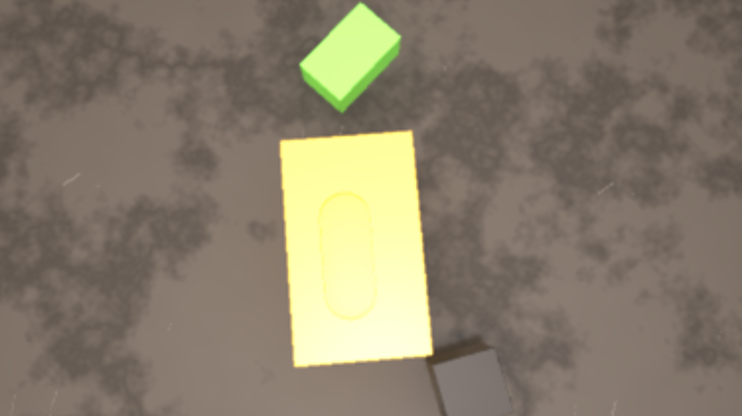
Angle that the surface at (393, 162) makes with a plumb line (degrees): 90°
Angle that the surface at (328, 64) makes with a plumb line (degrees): 90°
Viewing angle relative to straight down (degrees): 11°
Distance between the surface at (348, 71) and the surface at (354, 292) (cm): 12.2 cm
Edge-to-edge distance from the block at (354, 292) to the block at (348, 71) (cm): 3.0 cm
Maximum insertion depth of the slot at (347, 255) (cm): 0.5 cm
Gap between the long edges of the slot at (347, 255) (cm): 2.4 cm
